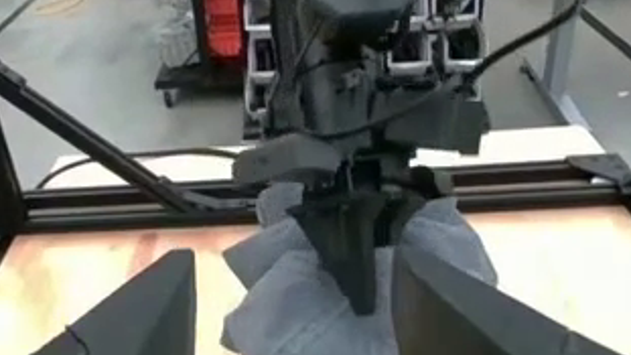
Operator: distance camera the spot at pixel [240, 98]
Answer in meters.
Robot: 2.88 metres
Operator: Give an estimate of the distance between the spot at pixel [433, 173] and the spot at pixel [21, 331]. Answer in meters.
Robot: 0.45 metres
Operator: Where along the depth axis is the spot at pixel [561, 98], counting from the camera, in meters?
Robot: 2.73 metres
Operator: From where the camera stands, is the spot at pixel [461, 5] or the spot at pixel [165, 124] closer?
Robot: the spot at pixel [461, 5]
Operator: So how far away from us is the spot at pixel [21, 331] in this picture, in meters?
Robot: 0.64 metres
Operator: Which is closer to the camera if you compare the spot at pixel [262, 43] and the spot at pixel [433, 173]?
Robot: the spot at pixel [433, 173]
